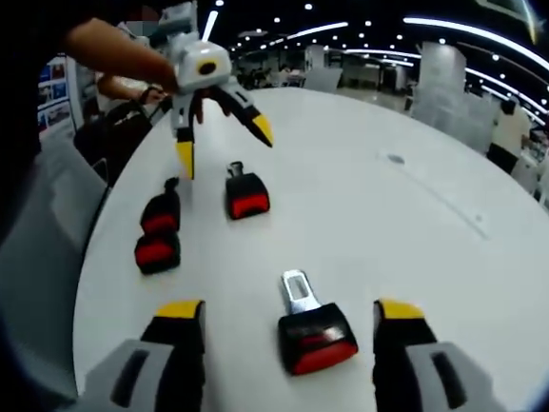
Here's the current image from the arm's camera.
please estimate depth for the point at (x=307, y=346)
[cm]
10.1 centimeters.

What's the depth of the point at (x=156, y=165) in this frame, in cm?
I'd estimate 41.5 centimeters.

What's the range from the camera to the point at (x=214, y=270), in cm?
Looks like 18.6 centimeters.

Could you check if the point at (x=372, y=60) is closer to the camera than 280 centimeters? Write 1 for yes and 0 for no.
0

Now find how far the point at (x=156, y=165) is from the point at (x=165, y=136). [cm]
Close to 28.6 centimeters.

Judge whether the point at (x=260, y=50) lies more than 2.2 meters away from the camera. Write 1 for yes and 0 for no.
1

